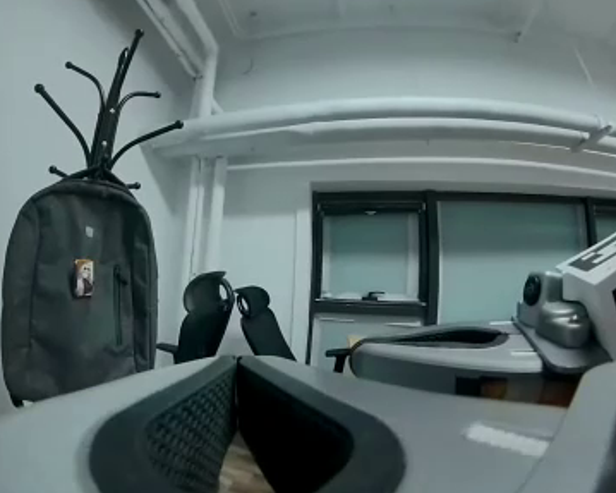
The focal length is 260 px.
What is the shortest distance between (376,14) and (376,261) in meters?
2.14

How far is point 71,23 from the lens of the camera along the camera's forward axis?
721 mm

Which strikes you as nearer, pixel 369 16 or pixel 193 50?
pixel 193 50

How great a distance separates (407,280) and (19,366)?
7.442ft

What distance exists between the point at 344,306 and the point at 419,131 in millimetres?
1315

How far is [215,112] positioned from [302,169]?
760mm

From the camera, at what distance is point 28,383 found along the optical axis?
0.26 meters

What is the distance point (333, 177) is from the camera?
6.229ft

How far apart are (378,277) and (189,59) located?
2.28 m

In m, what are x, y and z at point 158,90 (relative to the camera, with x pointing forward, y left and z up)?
(1.606, 1.121, 1.258)

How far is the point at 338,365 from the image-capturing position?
5.227ft

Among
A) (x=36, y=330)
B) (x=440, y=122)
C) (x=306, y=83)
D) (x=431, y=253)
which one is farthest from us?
(x=431, y=253)

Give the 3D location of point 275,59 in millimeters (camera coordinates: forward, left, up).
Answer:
(1815, 193, 1521)

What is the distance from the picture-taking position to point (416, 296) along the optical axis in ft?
6.88

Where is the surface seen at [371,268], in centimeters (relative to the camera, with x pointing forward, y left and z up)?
(213.9, -51.3, -17.9)

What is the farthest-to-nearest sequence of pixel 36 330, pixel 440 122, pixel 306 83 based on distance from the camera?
pixel 306 83 → pixel 440 122 → pixel 36 330

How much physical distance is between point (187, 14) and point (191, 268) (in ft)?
5.79

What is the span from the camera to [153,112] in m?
1.58

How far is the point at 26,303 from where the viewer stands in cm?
28.2

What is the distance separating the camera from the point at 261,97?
5.789 ft

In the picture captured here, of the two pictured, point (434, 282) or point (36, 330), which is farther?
point (434, 282)

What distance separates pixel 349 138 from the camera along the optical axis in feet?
5.13

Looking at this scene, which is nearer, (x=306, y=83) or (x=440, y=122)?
(x=440, y=122)
